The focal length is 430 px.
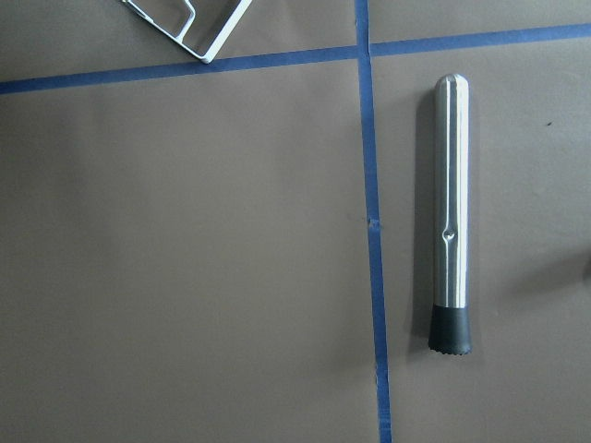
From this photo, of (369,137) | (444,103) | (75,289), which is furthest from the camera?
(75,289)

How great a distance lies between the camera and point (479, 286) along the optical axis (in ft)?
1.13

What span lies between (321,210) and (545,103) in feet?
0.62

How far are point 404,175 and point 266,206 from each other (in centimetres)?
11.3

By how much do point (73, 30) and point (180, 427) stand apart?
1.134 feet

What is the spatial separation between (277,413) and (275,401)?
0.42 inches

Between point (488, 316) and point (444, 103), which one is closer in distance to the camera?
point (444, 103)

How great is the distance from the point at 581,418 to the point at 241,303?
293mm

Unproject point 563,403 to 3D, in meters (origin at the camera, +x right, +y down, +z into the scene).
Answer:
(0.217, 0.146, 0.346)

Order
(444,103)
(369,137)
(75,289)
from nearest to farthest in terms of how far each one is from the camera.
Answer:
(444,103) < (369,137) < (75,289)

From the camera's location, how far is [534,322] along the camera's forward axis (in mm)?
343

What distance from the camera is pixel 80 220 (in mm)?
363

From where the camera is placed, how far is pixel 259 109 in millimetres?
344

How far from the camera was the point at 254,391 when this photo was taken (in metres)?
0.36

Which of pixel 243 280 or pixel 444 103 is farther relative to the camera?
pixel 243 280

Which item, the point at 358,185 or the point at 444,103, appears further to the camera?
the point at 358,185

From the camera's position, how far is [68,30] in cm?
34.9

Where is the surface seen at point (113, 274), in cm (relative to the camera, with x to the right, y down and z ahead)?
(-15.6, 4.3, 36.6)

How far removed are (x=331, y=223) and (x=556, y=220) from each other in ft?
0.57

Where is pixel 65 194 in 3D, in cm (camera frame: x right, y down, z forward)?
(-19.5, -2.5, 36.2)

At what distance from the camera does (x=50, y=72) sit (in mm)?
354

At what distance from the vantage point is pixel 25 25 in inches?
13.83

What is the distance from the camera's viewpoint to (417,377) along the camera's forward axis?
35.4 centimetres
